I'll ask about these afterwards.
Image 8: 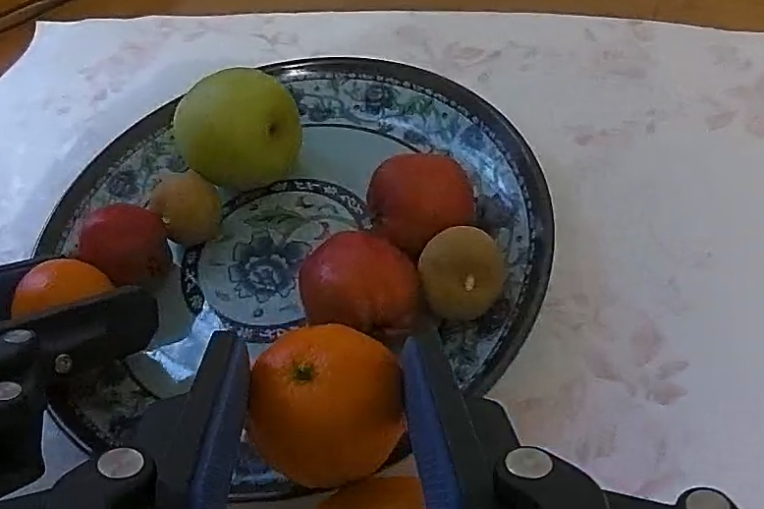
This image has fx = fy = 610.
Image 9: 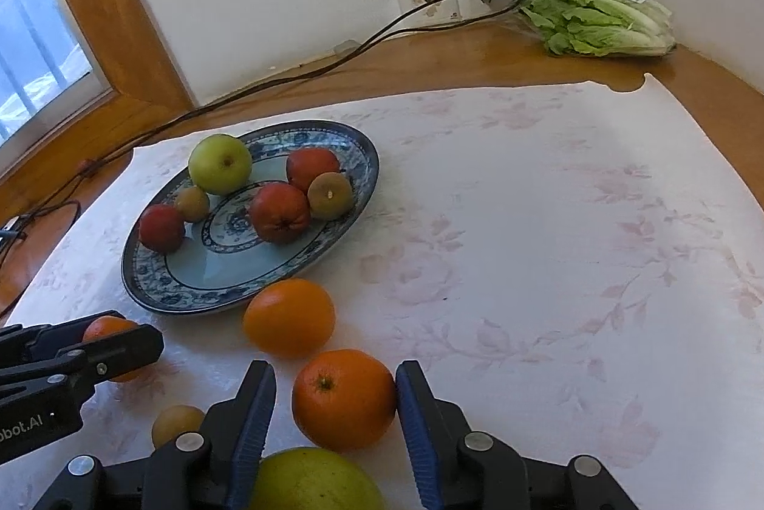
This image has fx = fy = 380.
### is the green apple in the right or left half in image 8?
Left

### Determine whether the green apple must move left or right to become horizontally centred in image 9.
Right

